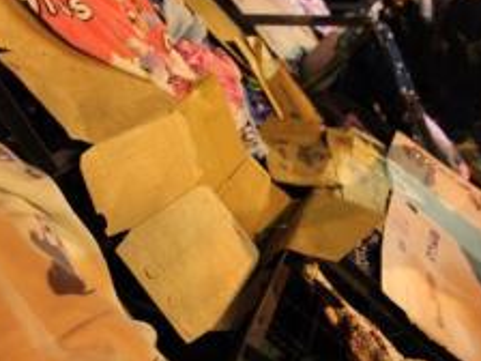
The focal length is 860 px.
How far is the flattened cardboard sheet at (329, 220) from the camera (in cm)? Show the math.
Endpoints: (301, 205), (371, 235)
True size: about 26.1 cm
Size in pixels = sqrt((371 - 301)^2 + (235 - 205)^2) = 76 px
Distance = focal length * true size / size in pixels = 860 * 26.1 / 76 = 295.3 cm
